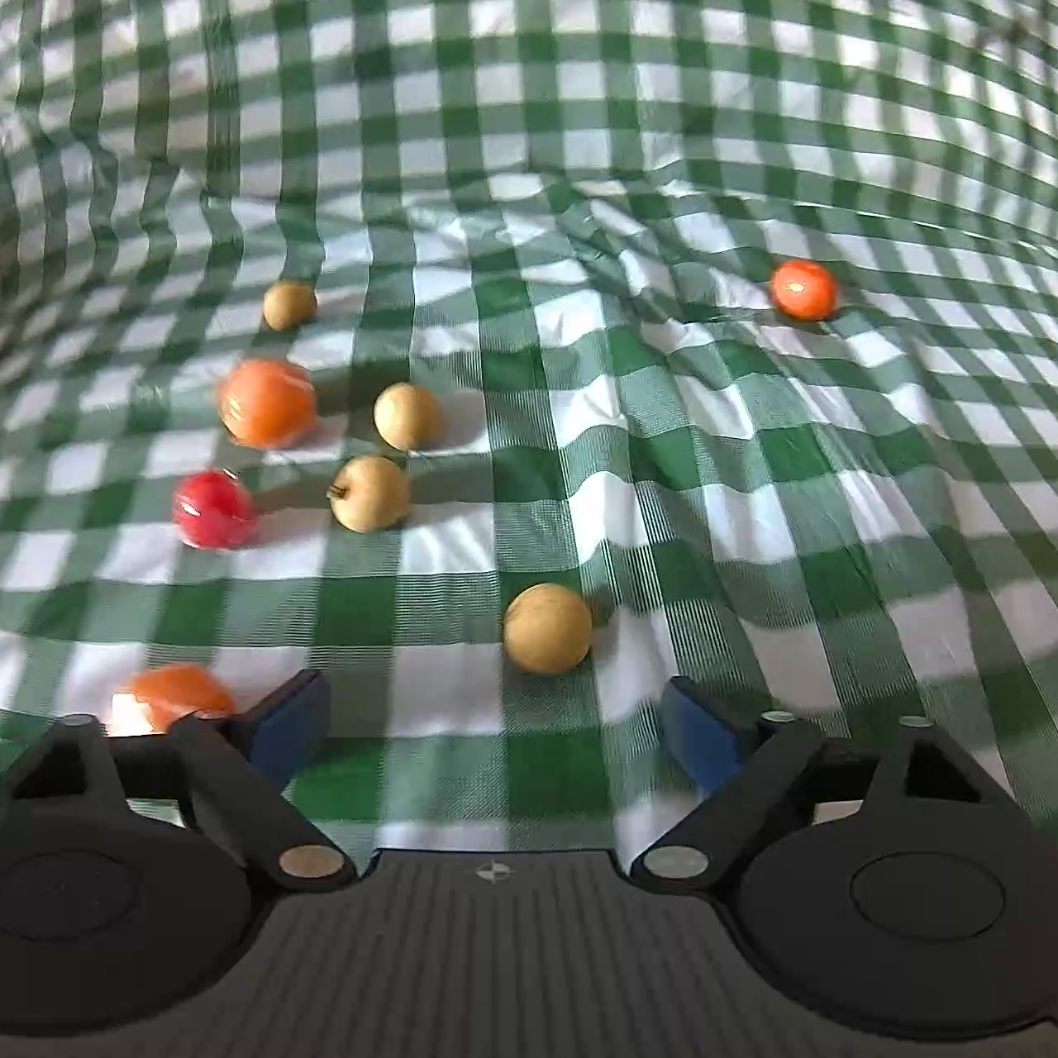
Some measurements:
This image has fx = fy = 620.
**Question:** Width of the small yellow fruit seen at (545,623) please. I need it in cm. Tell me briefly.
**Answer:** 2.5 centimetres

**Question:** I want to know how far the red fruit seen at (211,507) is from the camera. I need it in cm. Tell me briefly.
**Answer:** I'd say 19.7 centimetres.

**Question:** I'm trying to figure out if the small yellow fruit seen at (545,623) or the large orange fruit seen at (265,399) is closer to the camera. Which? Tell me briefly.
**Answer:** The small yellow fruit.

